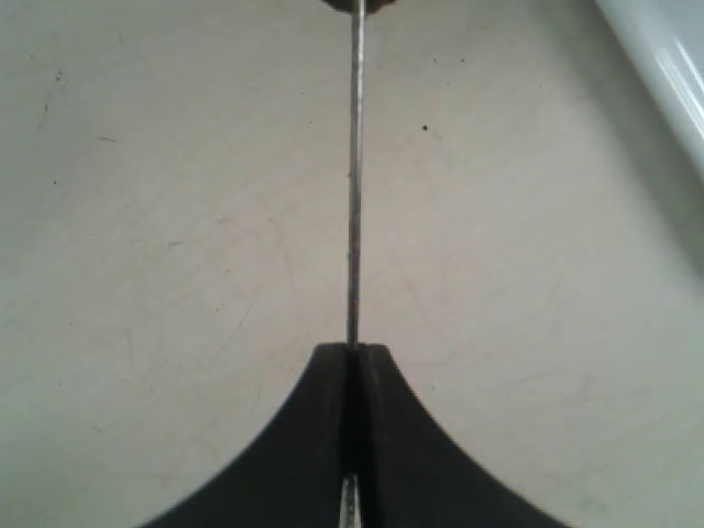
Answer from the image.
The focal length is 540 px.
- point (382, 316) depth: 0.19 m.
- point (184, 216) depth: 0.20 m.
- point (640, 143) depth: 0.18 m.
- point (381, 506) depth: 0.06 m.
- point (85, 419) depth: 0.20 m.
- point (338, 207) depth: 0.19 m.
